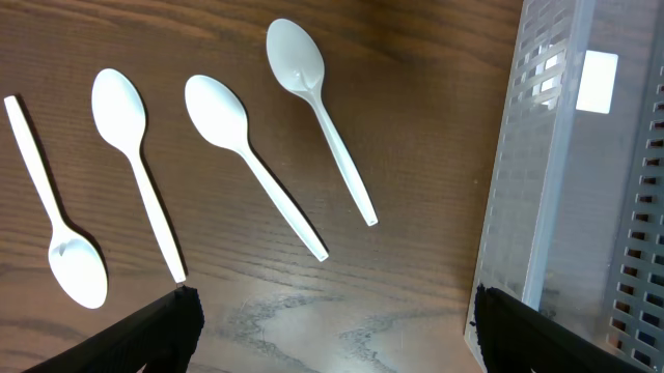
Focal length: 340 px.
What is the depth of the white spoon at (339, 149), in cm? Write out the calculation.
Real span ≈ 16.8 cm
Opposite edges: (276, 21), (376, 222)
Span in pixels = √((376 − 276)² + (222 − 21)²) = 225 px
Distance = focal length × real span / span in pixels = 340 × 16.8 / 225 = 25.4 cm
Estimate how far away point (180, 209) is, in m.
0.254
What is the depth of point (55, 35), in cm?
24.7
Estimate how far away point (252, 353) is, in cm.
26.0
